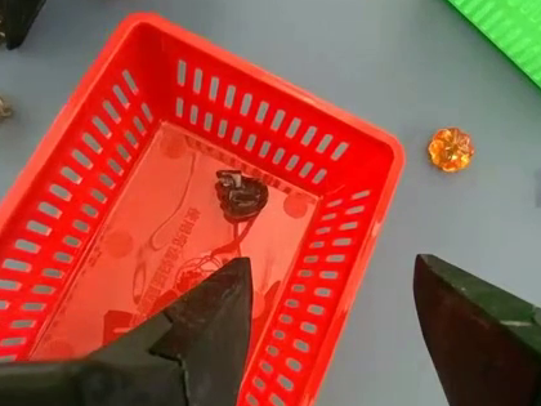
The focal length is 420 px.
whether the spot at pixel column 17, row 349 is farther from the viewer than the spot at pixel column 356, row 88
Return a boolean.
false
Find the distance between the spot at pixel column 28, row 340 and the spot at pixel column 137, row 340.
13.1 cm
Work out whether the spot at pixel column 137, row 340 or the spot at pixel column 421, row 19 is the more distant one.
the spot at pixel column 421, row 19
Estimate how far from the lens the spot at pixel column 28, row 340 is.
16.7 cm
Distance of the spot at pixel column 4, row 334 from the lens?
15.2 cm
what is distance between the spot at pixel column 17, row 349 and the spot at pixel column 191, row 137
11.2 cm
